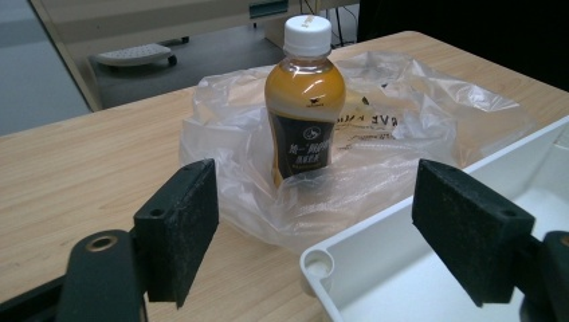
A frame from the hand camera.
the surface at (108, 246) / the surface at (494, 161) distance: 257 millimeters.
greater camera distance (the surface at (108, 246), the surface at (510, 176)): The surface at (510, 176).
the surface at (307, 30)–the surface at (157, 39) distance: 1337 millimeters.
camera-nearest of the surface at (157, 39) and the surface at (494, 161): The surface at (494, 161).
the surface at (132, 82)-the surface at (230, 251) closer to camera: The surface at (230, 251).
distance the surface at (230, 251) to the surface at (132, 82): 1708 millimeters.
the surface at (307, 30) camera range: 176 millimeters.
